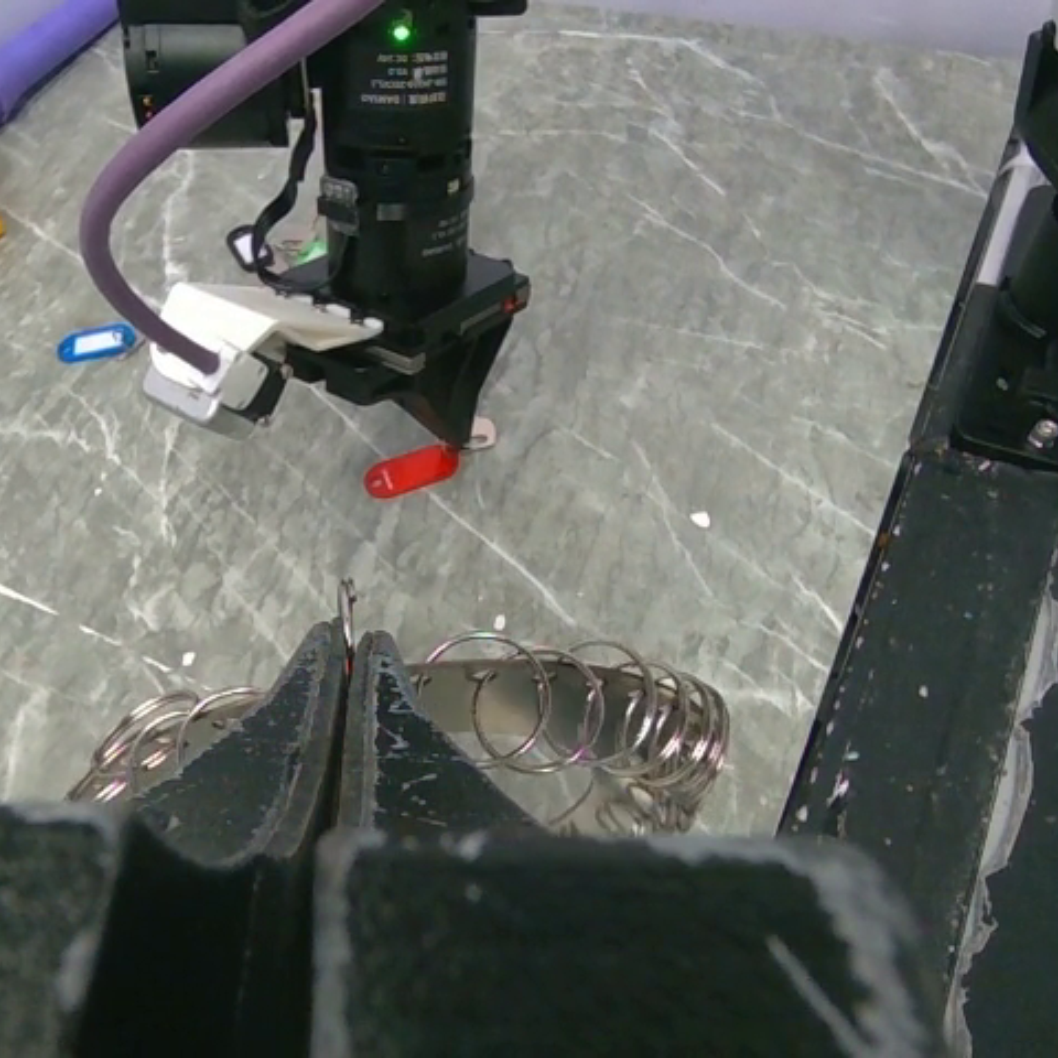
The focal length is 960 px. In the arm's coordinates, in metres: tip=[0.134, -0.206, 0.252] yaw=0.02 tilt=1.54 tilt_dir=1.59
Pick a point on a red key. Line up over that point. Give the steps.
Red key: pixel (422, 468)
Spot straight below the gripper: (470, 989)
Offset right in the picture ≈ -0.014 m
Offset up in the picture ≈ 0.236 m
Picture right, in the arm's axes = (cos(yaw), sin(yaw)) = (cos(0.02), sin(0.02)) = (1.000, 0.020)
Picture up, in the arm's axes = (-sin(yaw), cos(yaw)) = (-0.020, 1.000)
Move = offset right · picture right + offset up · picture up = -0.014 · (1.000, 0.020) + 0.236 · (-0.020, 1.000) = (-0.019, 0.236) m
Target = tip + move = (0.134, -0.206) + (-0.019, 0.236) = (0.115, 0.030) m
Distance to move = √((-0.019)² + 0.236²) = 0.237 m
Lined up already (within 0.02 m)? 0.237 ≥ 0.02, so no
